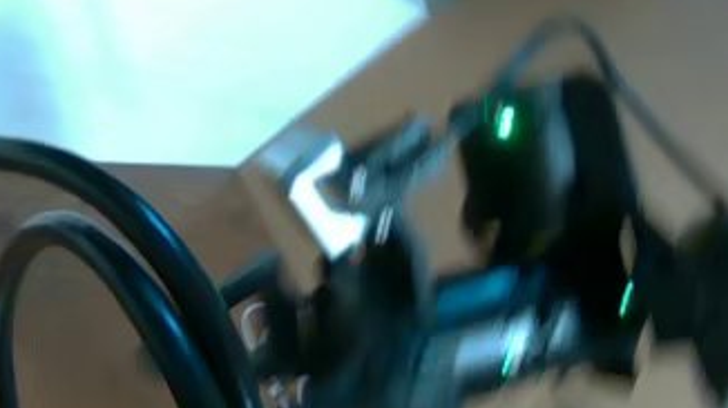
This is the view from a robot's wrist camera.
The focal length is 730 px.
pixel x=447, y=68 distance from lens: 96.9 cm
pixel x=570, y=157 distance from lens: 32.5 cm
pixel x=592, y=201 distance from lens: 32.4 cm
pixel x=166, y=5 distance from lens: 64.0 cm
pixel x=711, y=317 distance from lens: 29.0 cm
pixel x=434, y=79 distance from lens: 97.5 cm
